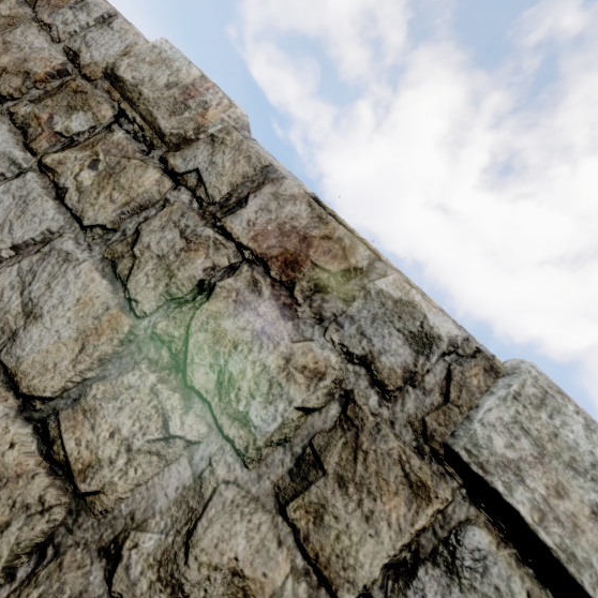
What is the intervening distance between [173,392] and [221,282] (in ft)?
1.27

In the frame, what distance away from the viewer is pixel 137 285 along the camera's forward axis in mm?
1197

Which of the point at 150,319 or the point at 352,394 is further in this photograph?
the point at 150,319

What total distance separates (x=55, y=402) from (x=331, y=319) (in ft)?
2.88

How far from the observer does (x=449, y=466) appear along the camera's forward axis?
915mm

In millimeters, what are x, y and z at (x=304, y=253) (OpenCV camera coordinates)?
(23, -160, 1212)

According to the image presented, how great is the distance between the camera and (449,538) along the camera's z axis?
0.85m

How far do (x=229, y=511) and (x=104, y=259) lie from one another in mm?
937

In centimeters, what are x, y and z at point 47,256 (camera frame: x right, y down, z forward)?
(-91, -15, 127)

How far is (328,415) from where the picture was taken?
3.24ft

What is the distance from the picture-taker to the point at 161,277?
1206 mm

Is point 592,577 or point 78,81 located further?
point 78,81

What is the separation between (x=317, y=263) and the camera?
1193 mm

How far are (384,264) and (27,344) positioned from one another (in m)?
1.21

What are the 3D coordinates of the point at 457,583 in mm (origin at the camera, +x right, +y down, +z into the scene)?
(382, 685, 814)

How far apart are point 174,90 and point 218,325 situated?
116 centimetres

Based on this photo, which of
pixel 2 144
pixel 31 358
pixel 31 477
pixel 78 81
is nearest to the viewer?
pixel 31 477

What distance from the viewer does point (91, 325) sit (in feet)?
3.76

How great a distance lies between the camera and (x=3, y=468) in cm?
98

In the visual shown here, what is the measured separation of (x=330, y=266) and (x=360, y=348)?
12.1 inches

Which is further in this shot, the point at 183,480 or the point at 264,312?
the point at 264,312

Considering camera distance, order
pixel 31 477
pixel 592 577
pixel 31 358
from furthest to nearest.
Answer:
pixel 31 358
pixel 31 477
pixel 592 577

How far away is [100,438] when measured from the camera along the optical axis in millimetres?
999
